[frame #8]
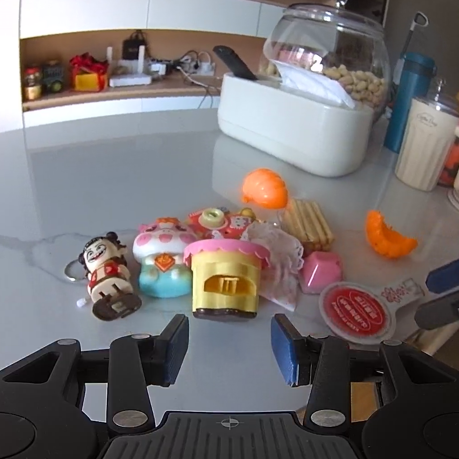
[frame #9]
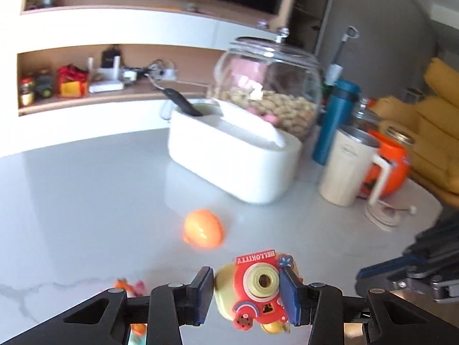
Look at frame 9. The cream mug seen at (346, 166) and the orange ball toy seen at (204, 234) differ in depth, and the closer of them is the orange ball toy.
